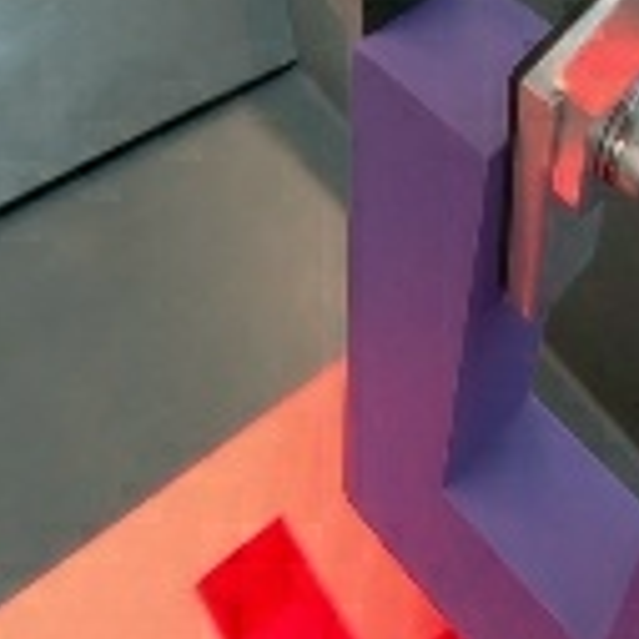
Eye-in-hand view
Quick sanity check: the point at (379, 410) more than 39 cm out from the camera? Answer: No.
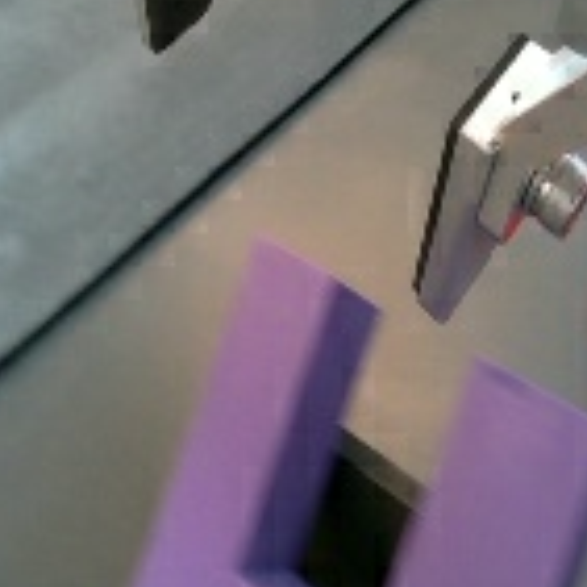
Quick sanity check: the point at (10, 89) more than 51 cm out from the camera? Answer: No.
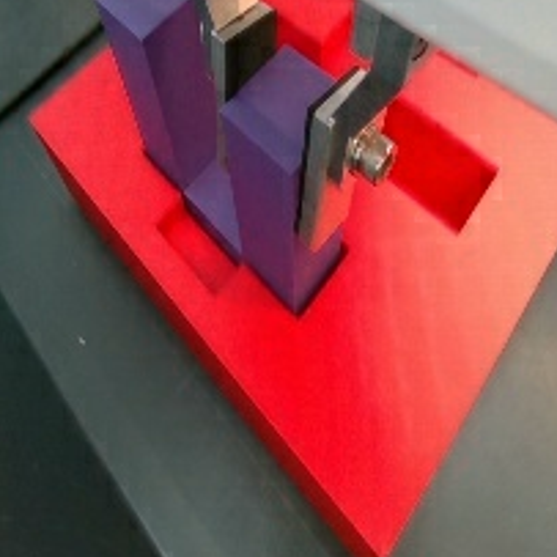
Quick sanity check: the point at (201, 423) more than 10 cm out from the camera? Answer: Yes.
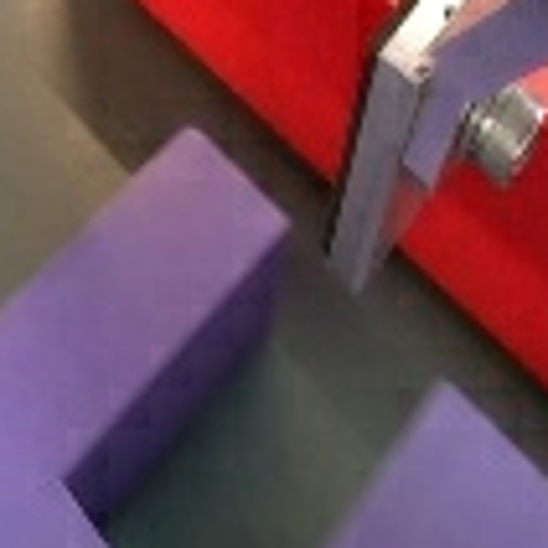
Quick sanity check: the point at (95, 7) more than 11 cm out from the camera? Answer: Yes.
